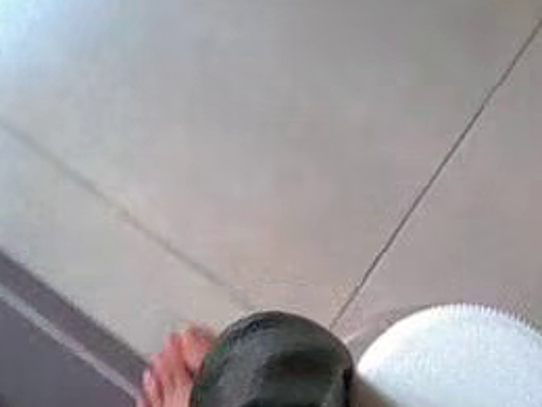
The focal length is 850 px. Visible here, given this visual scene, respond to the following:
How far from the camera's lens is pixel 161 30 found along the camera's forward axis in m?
0.709

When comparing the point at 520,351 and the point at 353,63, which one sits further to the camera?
the point at 353,63

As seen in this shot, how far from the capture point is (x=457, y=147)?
24.57 inches

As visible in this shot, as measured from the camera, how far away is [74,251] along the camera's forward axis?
2.411 ft

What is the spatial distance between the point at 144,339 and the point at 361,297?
0.190 m

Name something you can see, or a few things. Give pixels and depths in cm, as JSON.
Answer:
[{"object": "floor tiles", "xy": [357, 28], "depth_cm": 65.2}]

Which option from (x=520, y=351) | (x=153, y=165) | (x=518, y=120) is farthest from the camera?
(x=153, y=165)

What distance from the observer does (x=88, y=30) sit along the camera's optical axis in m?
0.731

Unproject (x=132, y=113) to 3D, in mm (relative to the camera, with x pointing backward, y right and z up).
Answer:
(-717, -108, 70)

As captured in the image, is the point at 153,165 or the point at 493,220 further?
the point at 153,165

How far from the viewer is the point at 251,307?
679 millimetres

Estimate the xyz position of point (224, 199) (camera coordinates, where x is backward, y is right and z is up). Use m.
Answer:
(-0.689, -0.036, 0.002)

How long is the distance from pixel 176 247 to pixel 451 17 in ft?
0.917

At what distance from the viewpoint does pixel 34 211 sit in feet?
2.453

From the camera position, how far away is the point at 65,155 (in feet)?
2.422

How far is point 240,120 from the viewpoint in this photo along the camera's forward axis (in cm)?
68.5

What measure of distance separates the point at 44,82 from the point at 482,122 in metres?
0.361

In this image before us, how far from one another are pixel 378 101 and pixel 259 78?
0.316ft
